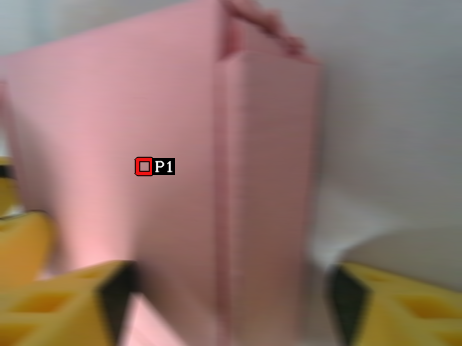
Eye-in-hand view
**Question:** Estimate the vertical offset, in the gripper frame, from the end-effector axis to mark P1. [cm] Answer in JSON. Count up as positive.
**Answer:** {"up_cm": 3.8}

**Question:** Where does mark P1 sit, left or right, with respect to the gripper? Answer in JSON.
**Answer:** {"answer": "left"}

